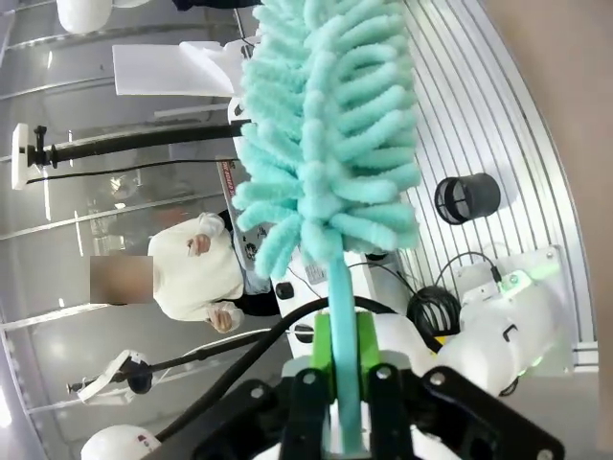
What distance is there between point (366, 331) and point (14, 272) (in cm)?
291.8

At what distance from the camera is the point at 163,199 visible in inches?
103.96

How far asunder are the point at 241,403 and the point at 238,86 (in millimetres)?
737

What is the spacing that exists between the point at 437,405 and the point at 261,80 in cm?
12.4

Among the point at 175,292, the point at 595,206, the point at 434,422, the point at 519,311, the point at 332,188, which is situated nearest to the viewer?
the point at 434,422

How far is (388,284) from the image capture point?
2.315 feet

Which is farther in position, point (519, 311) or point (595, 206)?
point (519, 311)

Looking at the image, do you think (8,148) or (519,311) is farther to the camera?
(8,148)

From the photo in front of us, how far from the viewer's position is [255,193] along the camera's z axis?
0.400 feet

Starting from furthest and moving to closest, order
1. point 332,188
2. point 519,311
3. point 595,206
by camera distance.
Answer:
1. point 519,311
2. point 595,206
3. point 332,188

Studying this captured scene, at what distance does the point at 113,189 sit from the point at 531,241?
2768 millimetres

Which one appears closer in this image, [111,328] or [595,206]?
[595,206]

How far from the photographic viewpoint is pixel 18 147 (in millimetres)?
296

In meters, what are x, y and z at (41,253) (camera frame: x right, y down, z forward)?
(-1.964, 0.108, 2.151)

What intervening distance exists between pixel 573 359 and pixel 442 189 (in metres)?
0.346

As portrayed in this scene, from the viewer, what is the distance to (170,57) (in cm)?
74.0

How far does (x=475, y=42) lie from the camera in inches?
17.85

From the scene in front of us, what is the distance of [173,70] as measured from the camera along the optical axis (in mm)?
690

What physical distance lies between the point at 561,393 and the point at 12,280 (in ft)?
10.061

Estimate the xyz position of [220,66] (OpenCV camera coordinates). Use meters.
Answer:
(-0.186, -0.409, 0.745)

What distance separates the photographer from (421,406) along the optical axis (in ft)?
0.308

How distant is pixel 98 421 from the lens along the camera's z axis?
6.576 ft

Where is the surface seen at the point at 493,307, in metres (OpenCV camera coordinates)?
(0.277, 0.097, 0.437)
